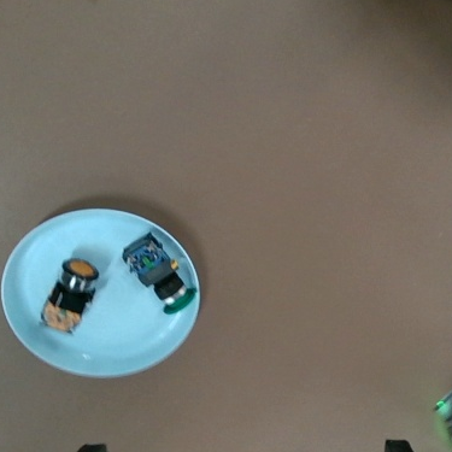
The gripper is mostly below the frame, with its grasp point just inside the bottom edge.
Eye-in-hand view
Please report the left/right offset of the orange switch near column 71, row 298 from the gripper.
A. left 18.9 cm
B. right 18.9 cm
A

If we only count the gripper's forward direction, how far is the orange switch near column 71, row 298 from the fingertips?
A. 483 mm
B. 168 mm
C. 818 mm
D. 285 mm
D

